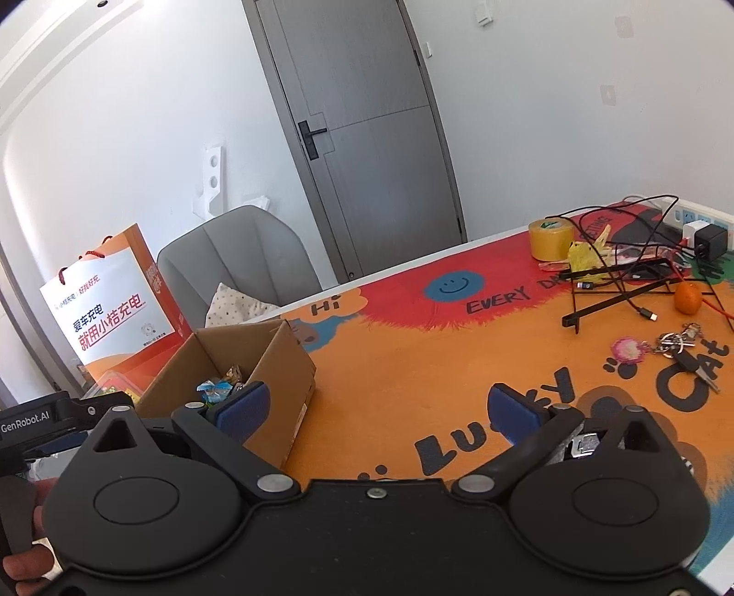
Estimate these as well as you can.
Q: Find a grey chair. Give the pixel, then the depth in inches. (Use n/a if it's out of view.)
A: (238,261), 39.0 inches
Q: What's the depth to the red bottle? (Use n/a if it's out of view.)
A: n/a
